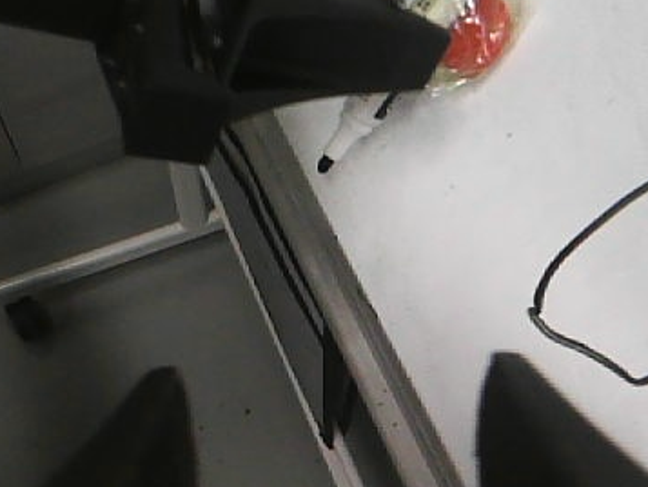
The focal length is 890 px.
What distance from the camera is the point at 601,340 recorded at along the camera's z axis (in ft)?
0.84

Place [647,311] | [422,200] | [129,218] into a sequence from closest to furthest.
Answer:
[647,311], [422,200], [129,218]

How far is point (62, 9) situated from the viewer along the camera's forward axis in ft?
0.68

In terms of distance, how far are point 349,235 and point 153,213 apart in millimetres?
1079

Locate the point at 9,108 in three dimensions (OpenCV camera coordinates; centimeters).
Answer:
(-41.3, -17.8, 116.9)

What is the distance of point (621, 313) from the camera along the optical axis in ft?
0.83

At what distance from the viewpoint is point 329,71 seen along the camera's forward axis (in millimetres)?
228

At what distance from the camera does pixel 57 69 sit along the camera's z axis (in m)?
1.14

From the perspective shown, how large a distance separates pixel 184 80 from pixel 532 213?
5.25 inches

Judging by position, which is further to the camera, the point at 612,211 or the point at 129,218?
the point at 129,218

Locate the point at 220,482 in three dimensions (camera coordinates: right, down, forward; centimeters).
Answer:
(-13.5, 31.0, 118.7)

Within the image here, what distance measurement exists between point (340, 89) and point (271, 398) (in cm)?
103.4

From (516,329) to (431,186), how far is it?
2.30 inches

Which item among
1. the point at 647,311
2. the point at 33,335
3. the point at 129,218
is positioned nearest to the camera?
the point at 647,311

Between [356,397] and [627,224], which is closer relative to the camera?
[627,224]

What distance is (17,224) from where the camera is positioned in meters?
1.37

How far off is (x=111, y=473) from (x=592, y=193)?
204 mm

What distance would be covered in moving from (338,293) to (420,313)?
3.8cm

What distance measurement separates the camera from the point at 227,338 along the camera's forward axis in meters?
1.27

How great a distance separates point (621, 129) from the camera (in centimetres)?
25.4

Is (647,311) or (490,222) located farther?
(490,222)

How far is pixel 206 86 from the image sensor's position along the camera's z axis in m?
0.19

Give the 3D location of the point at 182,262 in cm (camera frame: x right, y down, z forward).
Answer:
(-21.1, 2.8, 133.4)
